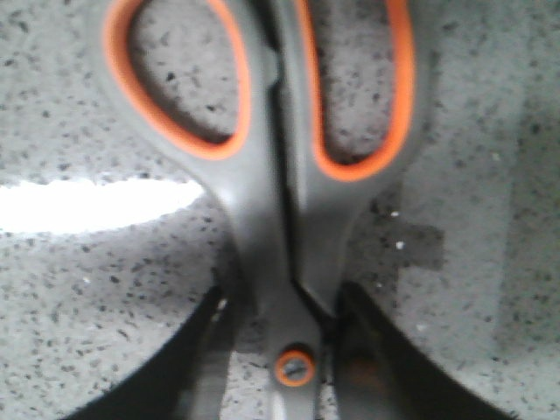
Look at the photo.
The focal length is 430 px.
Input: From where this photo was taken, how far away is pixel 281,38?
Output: 10.4 cm, roughly.
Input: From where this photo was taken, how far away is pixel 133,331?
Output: 12.9 cm, roughly.
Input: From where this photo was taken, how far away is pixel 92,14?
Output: 10.2 cm, roughly.
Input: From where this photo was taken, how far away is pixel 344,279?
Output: 12.5 cm, roughly.
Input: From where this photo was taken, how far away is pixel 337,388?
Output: 10.5 cm, roughly.
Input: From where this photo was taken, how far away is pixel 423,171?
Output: 12.1 cm, roughly.
